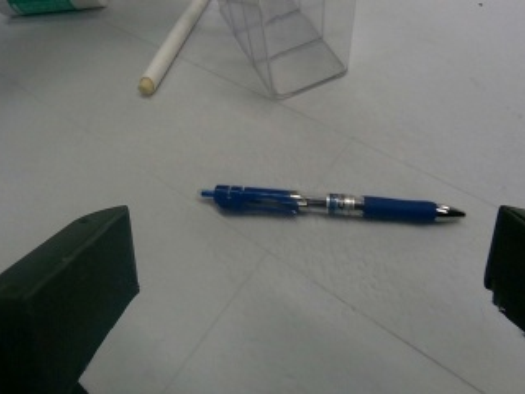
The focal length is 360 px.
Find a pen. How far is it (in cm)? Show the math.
Location: (237, 199)
Opposite edges: (200, 196), (465, 216)
Apparent size = √((465 - 200)² + (216 - 196)²) = 266 px
True size ≈ 15.1 cm
Depth = focal length × true size / apparent size = 360 × 15.1 / 266 = 20.4 cm
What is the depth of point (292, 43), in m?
0.239
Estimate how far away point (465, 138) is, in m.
0.224
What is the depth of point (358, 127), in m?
0.235
